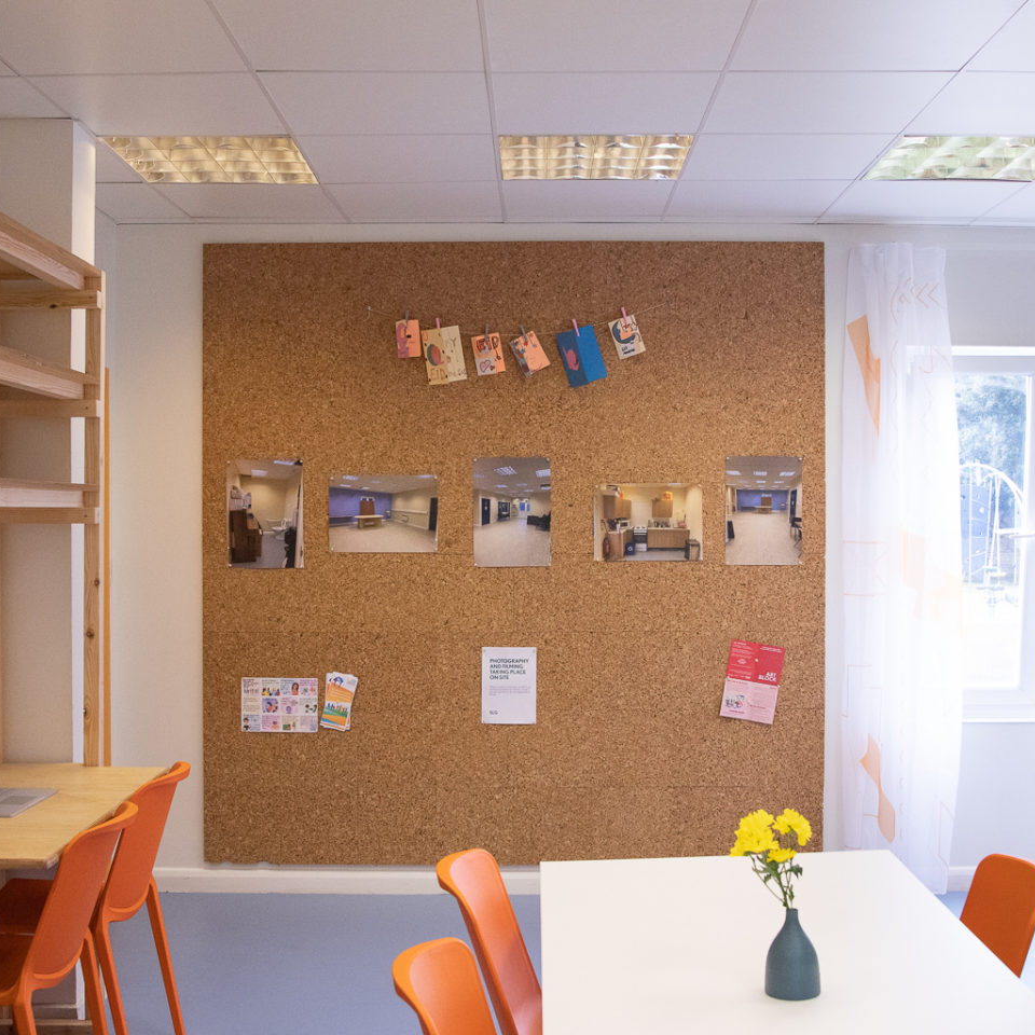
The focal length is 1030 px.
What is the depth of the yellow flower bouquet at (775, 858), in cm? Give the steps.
Edges: (796, 810), (774, 895)
True span ≈ 15.2 cm
Span in pixels = √((796 − 774)² + (895 − 810)²) = 88 px
Depth = focal length × true span ÷ span in pixels = 1030 × 15.2 ÷ 88 = 177.9 cm
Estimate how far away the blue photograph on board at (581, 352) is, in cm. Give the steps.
Edges: (573, 328), (589, 382)
True span ≈ 22.4 cm
Span in pixels = √((589 − 573)² + (382 − 328)²) = 56 px
Depth = focal length × true span ÷ span in pixels = 1030 × 22.4 ÷ 56 = 412.0 cm
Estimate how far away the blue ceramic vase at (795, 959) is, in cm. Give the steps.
Edges: (791, 907), (791, 1001)
True span ≈ 16.2 cm
Span in pixels = 1001 − 907 = 94 px
Depth = focal length × true span ÷ span in pixels = 1030 × 16.2 ÷ 94 = 177.5 cm
